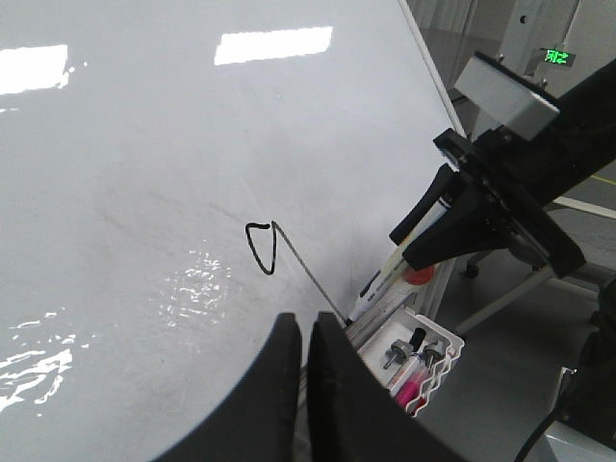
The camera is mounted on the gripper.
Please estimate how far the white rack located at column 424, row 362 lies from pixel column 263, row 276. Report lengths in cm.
34.3
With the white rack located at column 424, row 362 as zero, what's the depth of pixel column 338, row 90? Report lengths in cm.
-12.3
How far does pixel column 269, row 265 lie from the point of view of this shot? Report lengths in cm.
35.2
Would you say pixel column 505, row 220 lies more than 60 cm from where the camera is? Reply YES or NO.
NO
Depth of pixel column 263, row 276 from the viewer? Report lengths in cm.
34.5
